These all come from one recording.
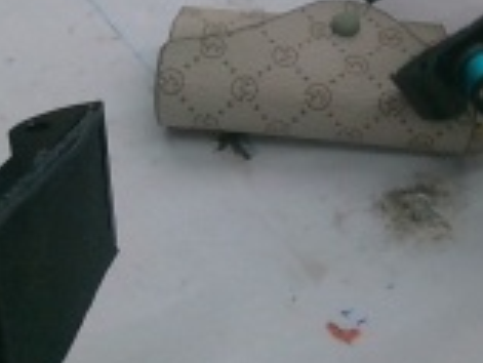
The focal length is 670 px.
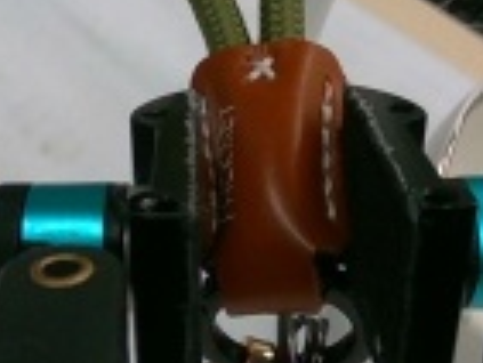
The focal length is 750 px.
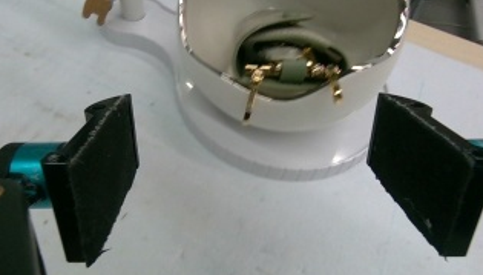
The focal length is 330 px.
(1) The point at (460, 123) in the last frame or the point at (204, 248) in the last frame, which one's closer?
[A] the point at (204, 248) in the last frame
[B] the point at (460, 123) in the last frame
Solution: A
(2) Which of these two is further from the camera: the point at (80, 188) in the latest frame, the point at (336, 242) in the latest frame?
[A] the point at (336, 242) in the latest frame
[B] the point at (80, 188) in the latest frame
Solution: A
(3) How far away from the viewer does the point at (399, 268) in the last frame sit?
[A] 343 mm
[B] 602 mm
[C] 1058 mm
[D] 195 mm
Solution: D
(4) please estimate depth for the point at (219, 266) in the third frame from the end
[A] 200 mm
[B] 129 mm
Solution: A
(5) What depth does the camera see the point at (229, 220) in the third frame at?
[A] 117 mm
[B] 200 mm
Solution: B
